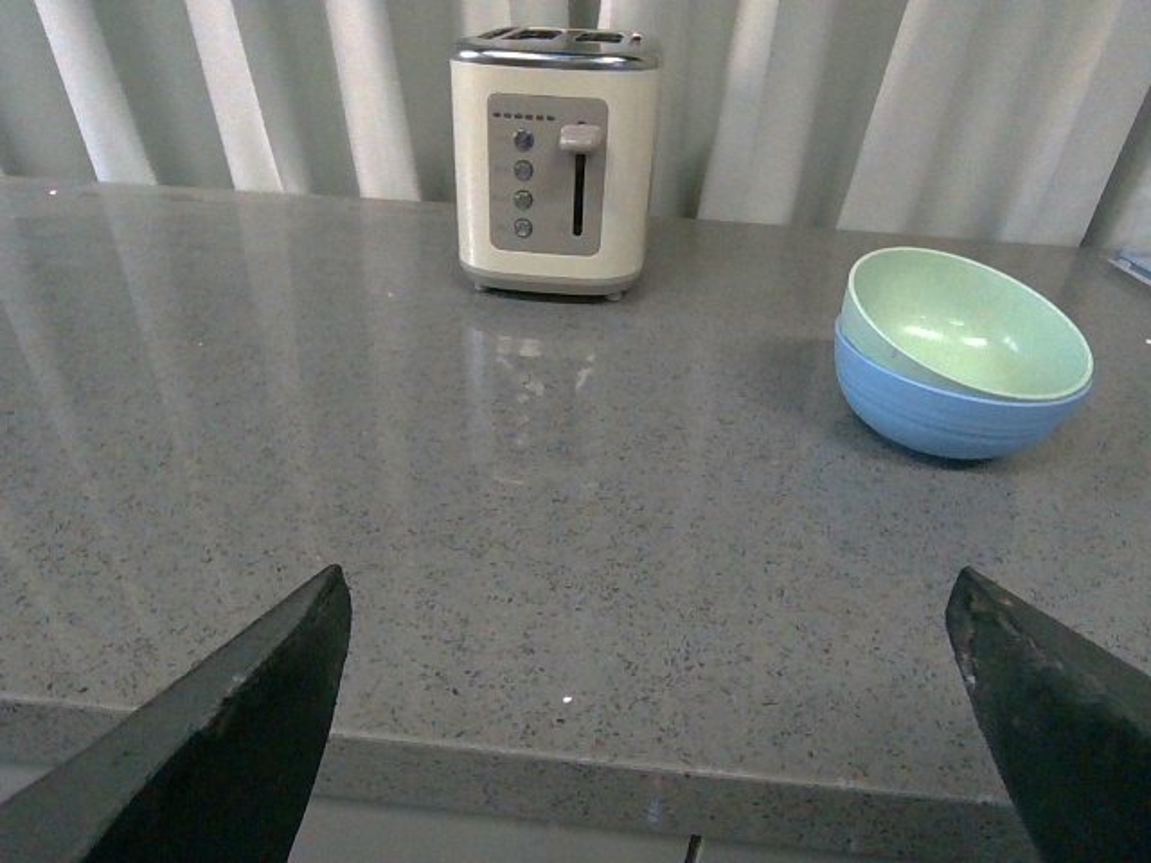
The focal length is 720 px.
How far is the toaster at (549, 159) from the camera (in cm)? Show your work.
Actual size ≈ 14.1 cm
Opposite edges: (455, 153), (650, 167)
Apparent size = √((650 − 455)² + (167 − 153)²) = 196 px
Depth = focal length × actual size / apparent size = 720 × 14.1 / 196 = 51.8 cm
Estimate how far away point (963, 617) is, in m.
0.10
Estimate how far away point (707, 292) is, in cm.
61.5
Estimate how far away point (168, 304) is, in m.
0.56
